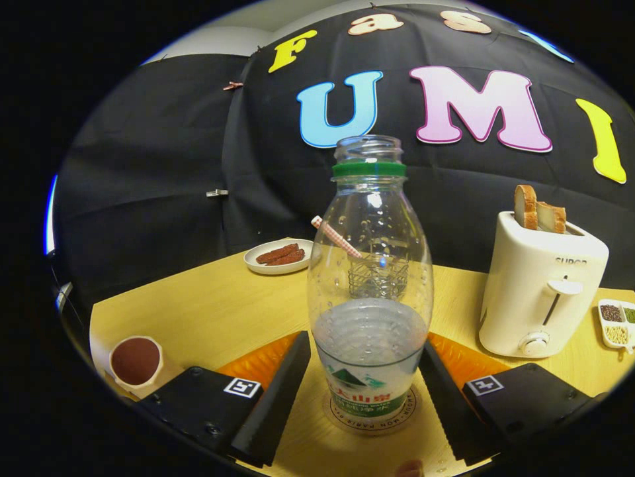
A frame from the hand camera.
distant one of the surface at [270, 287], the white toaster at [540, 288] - The surface at [270, 287].
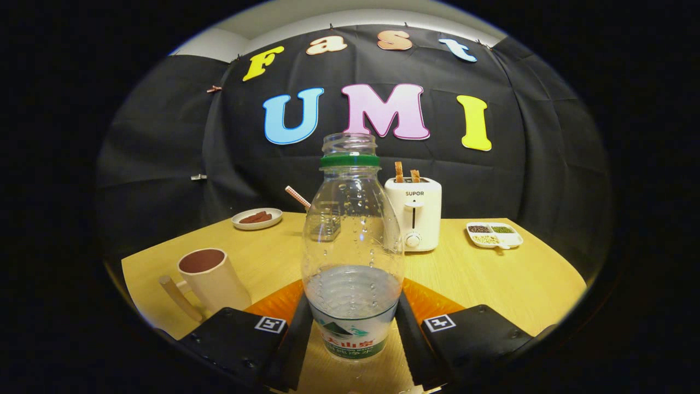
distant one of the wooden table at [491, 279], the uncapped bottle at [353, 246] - The wooden table.
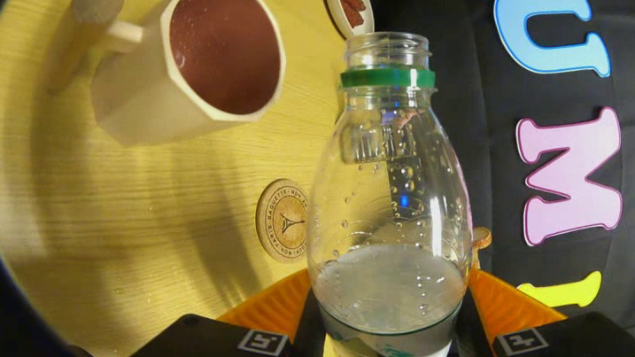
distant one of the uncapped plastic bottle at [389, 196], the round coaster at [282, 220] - The round coaster.
